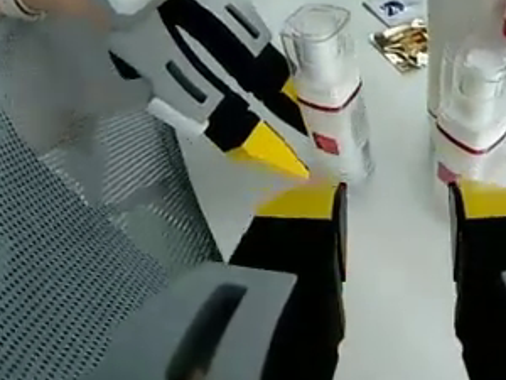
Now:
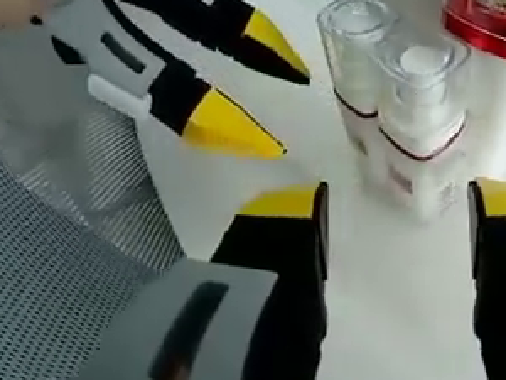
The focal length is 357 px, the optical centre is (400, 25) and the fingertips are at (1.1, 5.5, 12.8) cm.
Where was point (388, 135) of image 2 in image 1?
[443, 128]
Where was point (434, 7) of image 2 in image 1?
[496, 17]
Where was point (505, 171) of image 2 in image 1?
out of view
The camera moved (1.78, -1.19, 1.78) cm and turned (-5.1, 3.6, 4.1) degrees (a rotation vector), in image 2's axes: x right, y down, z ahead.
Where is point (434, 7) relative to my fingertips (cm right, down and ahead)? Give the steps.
Match in image 1: (496, 17)
Lens distortion: small
With the camera's turn undone = (496, 17) rotated by (5.1, -3.6, -4.1) degrees = (471, -21)
Disparity in x = 471 - 434 = 37 px
Pixels from centre = 471 - 400 = 71 px
Depth = (focal length * move right - pixels from centre * move ahead) / disparity = (357 * 1.78 - 71 * 1.78) / 37 = (635.46 - 126.38) / 37 = 509.08 / 37 = 13.8 cm
Right of the camera = (x - centre x) * depth / focal length = (434 - 400) * 13.8 / 357 = 1.3 cm
Down from the camera = (y - centre y) * depth / focal length = (7 - 25) * 13.8 / 357 = -0.7 cm
From the fingertips = (right, down, depth) - fingertips = (1.3, -0.7, 13.8) - (1.1, 5.5, 12.8) = (0.2, -6.2, 1.0) cm
If I closed now, would that point be between the fingertips? no
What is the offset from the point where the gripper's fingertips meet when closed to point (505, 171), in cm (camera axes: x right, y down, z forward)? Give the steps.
Match in image 1: out of view, so can't triangulate
Depth by eye ≈ 18.1 cm
Right of the camera ≈ 5.8 cm
Down from the camera ≈ 8.2 cm
From the fingertips = (right, down, depth) - fingertips = (5.8, 8.2, 18.1) - (1.1, 5.5, 12.8) = (4.7, 2.7, 5.3) cm
If I closed now, would that point be between the fingertips? no
